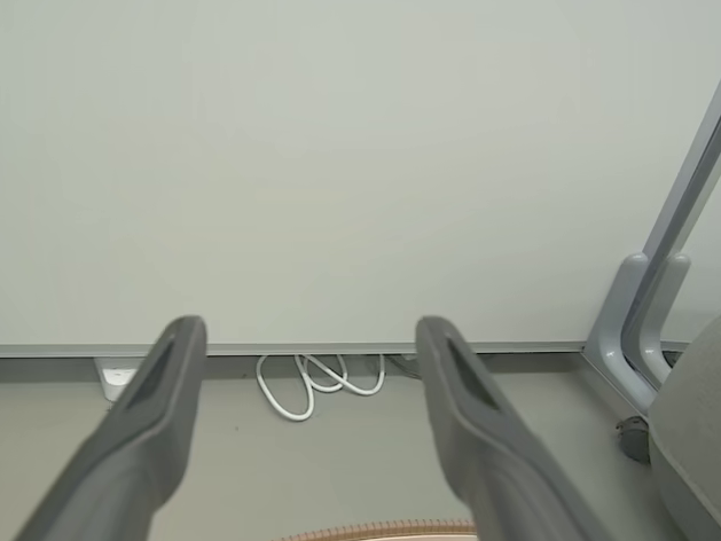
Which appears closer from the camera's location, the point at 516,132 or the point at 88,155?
the point at 88,155

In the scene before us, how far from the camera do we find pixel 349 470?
700 millimetres

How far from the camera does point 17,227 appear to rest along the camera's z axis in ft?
2.00

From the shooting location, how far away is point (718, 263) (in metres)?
0.88

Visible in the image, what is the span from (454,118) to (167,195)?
0.34 meters

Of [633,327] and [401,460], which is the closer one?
[401,460]

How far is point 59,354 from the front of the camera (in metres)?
0.70

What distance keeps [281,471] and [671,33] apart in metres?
0.70

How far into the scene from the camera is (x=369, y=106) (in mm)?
636

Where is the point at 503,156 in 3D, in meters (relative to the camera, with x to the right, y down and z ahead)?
(0.175, -0.140, 0.707)

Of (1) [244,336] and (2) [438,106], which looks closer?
(2) [438,106]

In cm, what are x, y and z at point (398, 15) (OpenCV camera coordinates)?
(3.8, -26.6, 59.5)

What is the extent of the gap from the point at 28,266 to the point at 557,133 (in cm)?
65.7

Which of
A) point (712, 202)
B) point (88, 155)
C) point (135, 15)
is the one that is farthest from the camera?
point (712, 202)

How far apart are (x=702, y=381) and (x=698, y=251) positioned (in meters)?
0.32

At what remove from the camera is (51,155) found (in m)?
0.58

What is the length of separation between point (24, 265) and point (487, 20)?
0.59 meters

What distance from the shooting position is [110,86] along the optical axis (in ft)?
1.84

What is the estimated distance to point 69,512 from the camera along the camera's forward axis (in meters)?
0.06

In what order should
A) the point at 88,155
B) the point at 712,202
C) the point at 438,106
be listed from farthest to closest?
1. the point at 712,202
2. the point at 438,106
3. the point at 88,155

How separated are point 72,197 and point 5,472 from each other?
326 millimetres

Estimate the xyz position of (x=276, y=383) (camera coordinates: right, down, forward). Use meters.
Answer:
(-0.125, 0.168, 0.818)

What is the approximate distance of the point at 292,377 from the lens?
2.735ft
